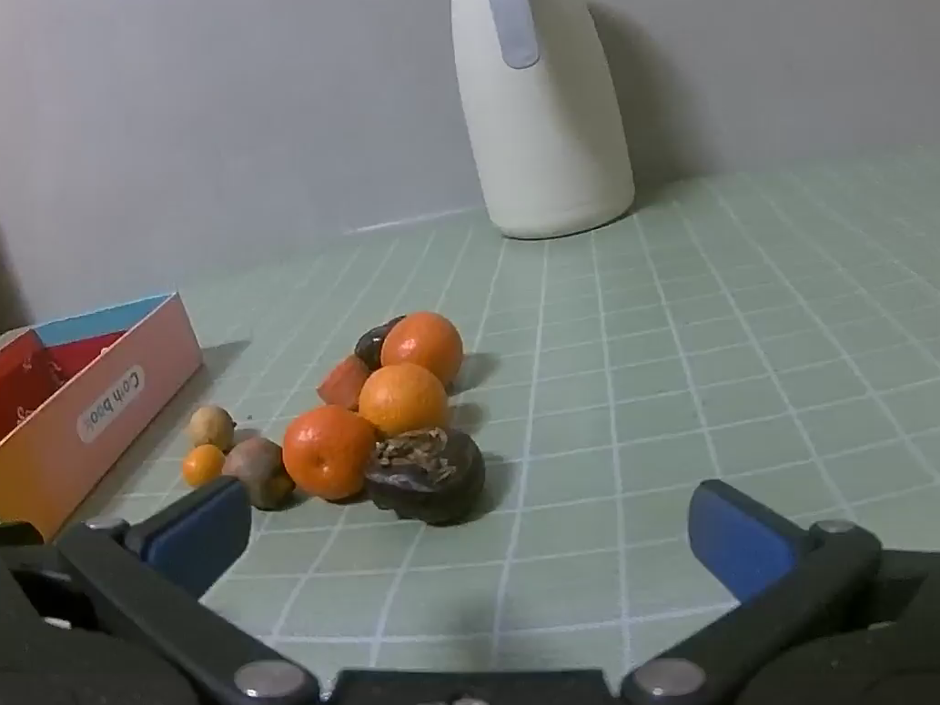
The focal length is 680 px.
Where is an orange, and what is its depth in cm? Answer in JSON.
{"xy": [329, 443], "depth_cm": 27.1}
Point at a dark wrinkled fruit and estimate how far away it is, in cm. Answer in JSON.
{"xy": [425, 476], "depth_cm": 24.5}
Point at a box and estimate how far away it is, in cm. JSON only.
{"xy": [21, 438], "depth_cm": 28.9}
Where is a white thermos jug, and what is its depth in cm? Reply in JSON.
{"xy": [546, 135], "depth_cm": 51.8}
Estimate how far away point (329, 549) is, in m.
0.249
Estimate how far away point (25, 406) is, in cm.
46.9
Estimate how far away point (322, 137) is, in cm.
69.1
